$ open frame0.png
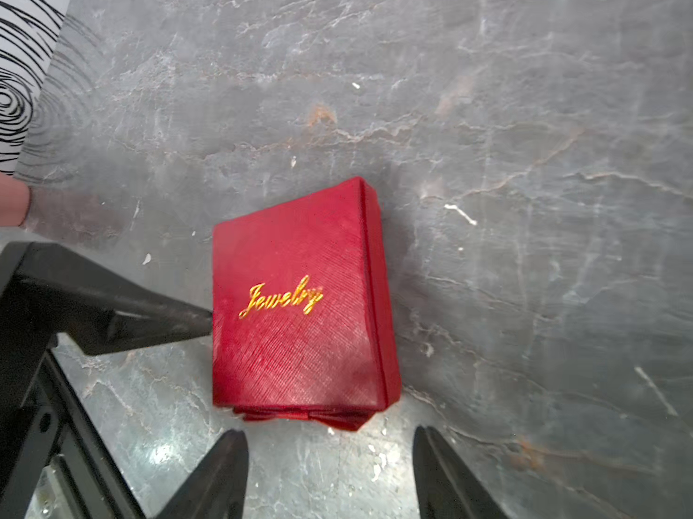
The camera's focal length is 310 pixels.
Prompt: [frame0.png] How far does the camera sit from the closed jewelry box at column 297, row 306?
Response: Its depth is about 13.0 centimeters.

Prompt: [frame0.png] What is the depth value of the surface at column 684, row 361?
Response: Looks like 10.5 centimeters.

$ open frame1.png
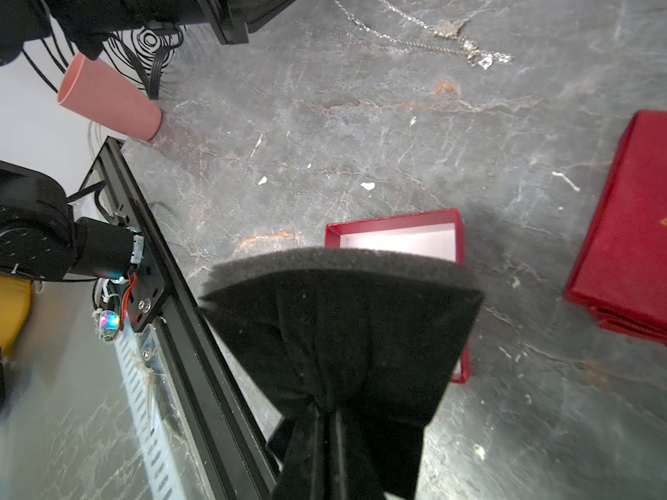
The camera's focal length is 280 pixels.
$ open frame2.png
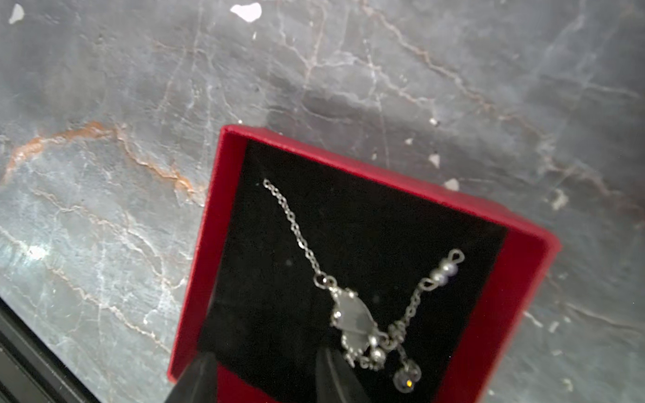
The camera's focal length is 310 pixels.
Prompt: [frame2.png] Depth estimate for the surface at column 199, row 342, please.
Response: I'd say 11.5 centimeters.

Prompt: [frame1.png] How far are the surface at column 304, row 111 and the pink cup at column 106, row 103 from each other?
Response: 29.8 centimeters or so.

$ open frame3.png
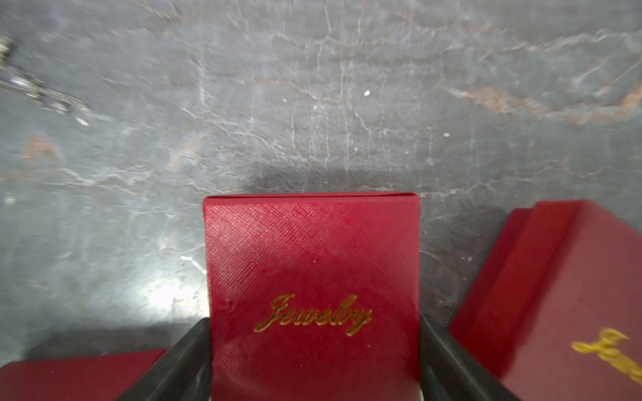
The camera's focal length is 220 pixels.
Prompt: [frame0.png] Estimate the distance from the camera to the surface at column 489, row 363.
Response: Roughly 12.8 centimeters.

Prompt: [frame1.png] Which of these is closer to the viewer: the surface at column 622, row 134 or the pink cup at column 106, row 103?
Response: Going with the surface at column 622, row 134.

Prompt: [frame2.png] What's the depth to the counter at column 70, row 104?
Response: The camera is 12.1 centimeters from the counter at column 70, row 104.

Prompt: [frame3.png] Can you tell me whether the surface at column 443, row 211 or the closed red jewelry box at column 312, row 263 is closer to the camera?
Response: The closed red jewelry box at column 312, row 263 is in front.

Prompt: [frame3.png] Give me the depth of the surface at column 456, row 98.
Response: That's 11.8 centimeters.

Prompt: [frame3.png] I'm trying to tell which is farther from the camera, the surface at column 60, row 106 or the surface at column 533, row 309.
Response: I'd go with the surface at column 60, row 106.

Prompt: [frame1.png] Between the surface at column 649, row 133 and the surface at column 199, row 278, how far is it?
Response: The distance is about 33.6 centimeters.

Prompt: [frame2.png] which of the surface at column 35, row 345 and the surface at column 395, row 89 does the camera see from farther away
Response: The surface at column 35, row 345 lies farther out.

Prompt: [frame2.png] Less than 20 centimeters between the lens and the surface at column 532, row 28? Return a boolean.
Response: True

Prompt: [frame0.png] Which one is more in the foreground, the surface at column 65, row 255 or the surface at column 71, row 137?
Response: The nearer one is the surface at column 65, row 255.

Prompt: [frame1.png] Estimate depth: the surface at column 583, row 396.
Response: The depth is 13.2 centimeters.

